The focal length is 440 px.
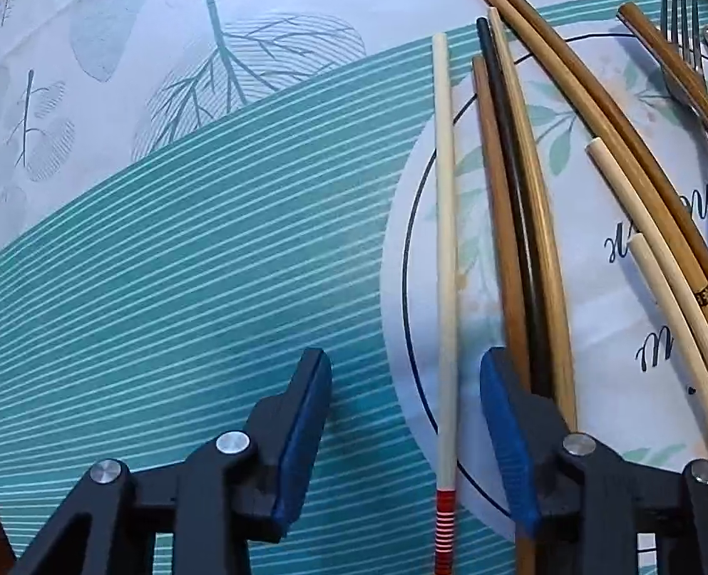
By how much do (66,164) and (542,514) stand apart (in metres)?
0.211

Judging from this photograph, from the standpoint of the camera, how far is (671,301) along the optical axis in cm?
10.8

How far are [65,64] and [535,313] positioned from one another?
0.795 feet

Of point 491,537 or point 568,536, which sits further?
point 491,537

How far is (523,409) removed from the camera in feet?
0.295

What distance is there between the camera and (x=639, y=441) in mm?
113

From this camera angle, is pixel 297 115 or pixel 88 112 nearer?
pixel 297 115

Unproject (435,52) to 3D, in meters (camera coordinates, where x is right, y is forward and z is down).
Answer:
(0.027, 0.133, -0.081)

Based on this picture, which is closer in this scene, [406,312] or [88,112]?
[406,312]

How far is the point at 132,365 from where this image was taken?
147 mm

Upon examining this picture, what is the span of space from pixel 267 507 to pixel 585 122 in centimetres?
14.2

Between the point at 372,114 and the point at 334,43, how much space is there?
3.4 centimetres

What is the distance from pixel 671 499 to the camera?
0.059 m

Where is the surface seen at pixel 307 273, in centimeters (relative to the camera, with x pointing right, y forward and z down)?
(-1.4, 13.7, -0.4)

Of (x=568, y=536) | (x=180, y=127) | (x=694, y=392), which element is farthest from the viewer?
(x=180, y=127)

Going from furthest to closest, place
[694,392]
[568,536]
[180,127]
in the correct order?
[180,127] → [694,392] → [568,536]

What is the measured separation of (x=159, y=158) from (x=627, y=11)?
0.184 meters

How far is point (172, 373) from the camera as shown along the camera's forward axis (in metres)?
0.143

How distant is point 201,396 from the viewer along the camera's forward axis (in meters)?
0.140

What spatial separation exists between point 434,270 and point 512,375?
4.2 centimetres

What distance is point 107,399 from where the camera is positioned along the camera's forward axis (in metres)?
0.148

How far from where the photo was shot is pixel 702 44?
115mm

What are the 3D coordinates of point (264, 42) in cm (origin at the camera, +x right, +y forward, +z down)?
(-3.7, 14.7, -9.3)
